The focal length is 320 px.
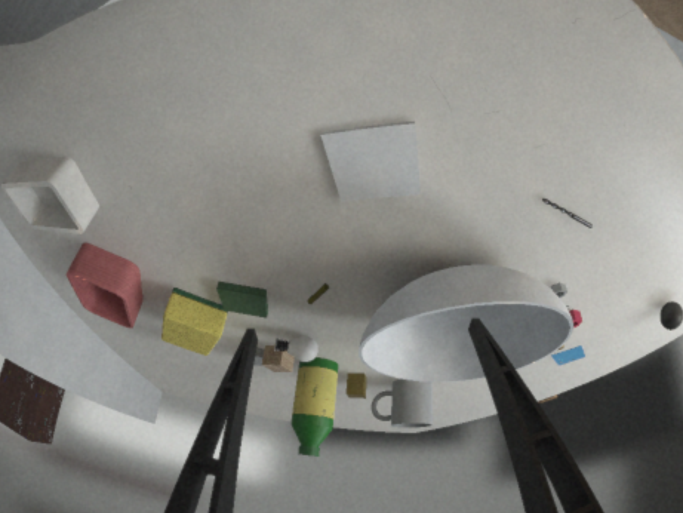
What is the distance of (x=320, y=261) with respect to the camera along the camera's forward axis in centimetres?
25.4

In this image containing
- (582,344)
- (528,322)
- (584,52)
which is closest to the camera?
(584,52)

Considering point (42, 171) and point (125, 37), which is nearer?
point (125, 37)

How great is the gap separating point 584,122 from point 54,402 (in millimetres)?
2707

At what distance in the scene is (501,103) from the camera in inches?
5.22

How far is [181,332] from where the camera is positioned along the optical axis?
326 millimetres

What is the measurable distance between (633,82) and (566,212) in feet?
0.33

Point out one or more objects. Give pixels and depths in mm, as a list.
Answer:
- tray [43, 199]: 205 mm
- bulb [298, 347]: 364 mm
- tile [374, 160]: 169 mm
- sponge [193, 322]: 308 mm
- bowl [446, 332]: 318 mm

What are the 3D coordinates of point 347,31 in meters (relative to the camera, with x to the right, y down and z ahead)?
(0.003, -0.098, 0.115)

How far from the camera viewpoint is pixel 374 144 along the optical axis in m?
0.16

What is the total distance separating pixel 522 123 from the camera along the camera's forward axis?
0.458 feet

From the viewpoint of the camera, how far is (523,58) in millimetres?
111

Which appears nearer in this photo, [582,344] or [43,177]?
[43,177]

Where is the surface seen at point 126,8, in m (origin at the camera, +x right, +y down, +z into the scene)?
(-0.105, -0.122, 0.096)

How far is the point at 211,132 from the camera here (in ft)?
0.53

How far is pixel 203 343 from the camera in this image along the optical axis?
34.5 cm

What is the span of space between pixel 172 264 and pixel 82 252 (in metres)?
0.11

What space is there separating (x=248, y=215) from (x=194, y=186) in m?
0.04
